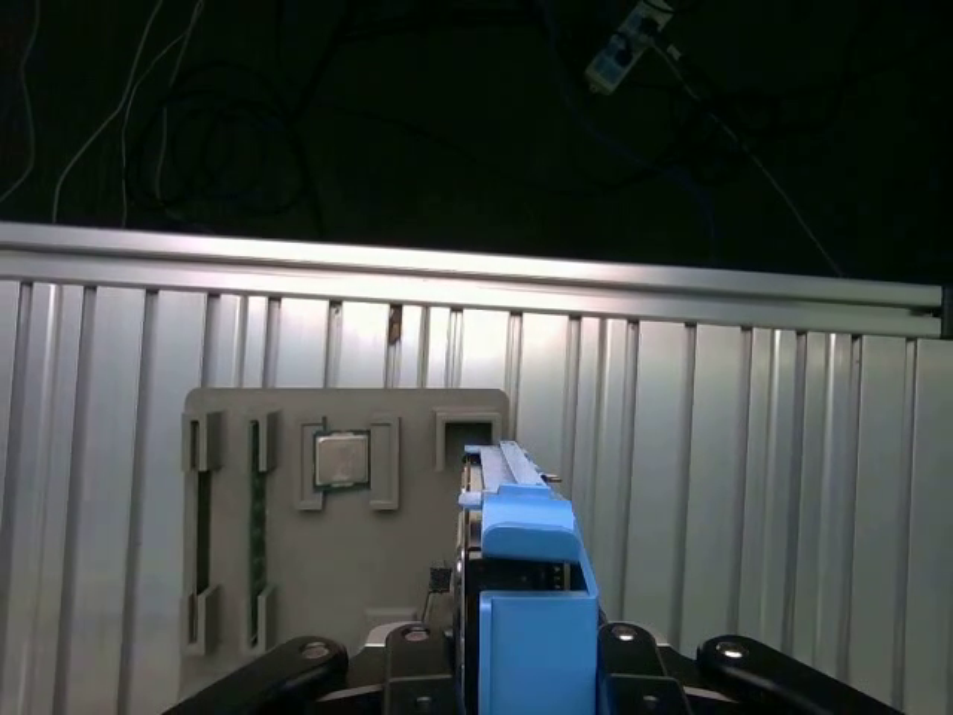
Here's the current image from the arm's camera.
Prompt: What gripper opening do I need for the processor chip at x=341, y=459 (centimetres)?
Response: Just about 3.3 centimetres.

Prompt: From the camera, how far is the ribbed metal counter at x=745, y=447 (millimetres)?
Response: 402 millimetres from the camera.

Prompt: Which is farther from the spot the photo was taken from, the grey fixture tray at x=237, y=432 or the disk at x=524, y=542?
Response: The grey fixture tray.

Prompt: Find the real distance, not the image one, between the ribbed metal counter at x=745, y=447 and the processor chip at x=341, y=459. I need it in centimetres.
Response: Roughly 27.1 centimetres in a straight line.

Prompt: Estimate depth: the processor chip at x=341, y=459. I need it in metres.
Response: I'd estimate 0.370 metres.

